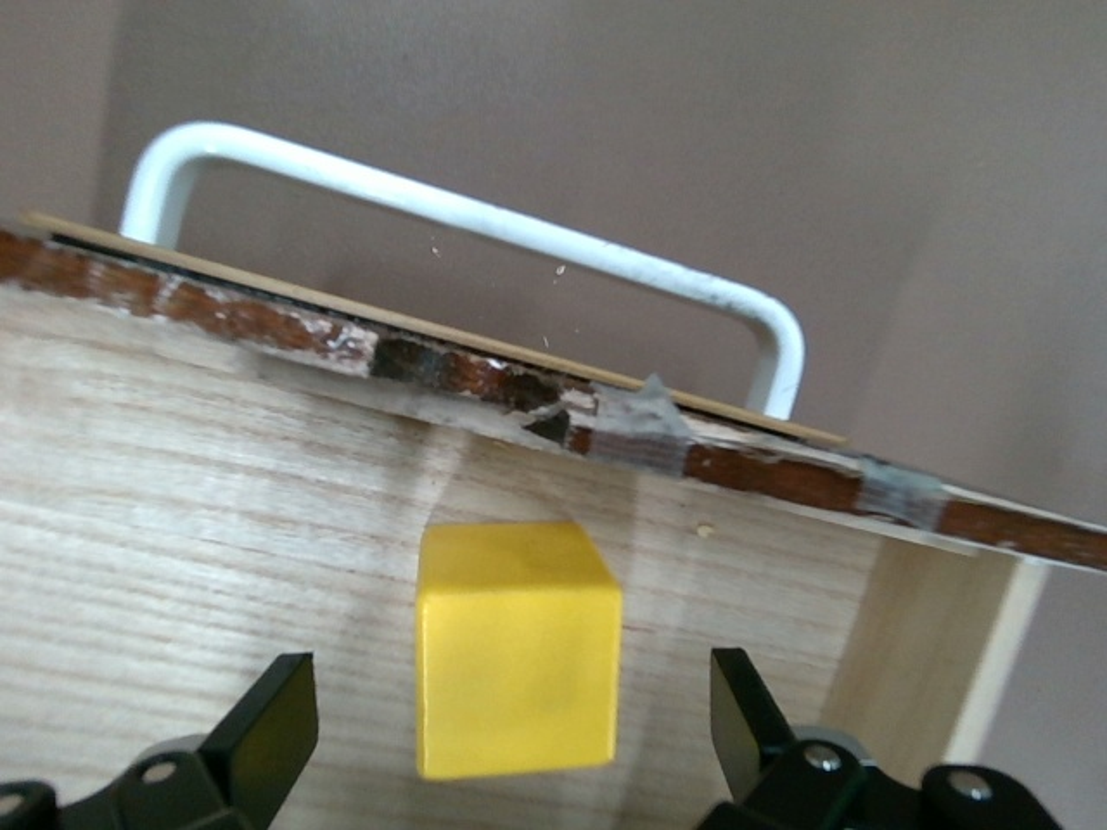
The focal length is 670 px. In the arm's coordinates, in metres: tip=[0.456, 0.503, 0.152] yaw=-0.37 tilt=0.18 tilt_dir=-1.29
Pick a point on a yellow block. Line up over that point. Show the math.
Yellow block: at (516, 645)
Going straight down, the gripper lands at: (513, 661)
Gap right in the picture ≈ 0.000 m
Gap up in the picture ≈ 0.013 m
Picture right, in the arm's axes = (cos(yaw), sin(yaw)) = (cos(-0.37), sin(-0.37)) = (0.932, -0.362)
Picture up, in the arm's axes = (-sin(yaw), cos(yaw)) = (0.362, 0.932)
Move = gap right · picture right + gap up · picture up = 0.000 · (0.932, -0.362) + 0.013 · (0.362, 0.932) = (0.005, 0.012) m
Target = tip + move = (0.456, 0.503) + (0.005, 0.012) = (0.461, 0.515) m
Length of the move = √(0.005² + 0.012²) = 0.013 m
Lined up before moving (within 0.02 m)? 0.013 < 0.02, so yes
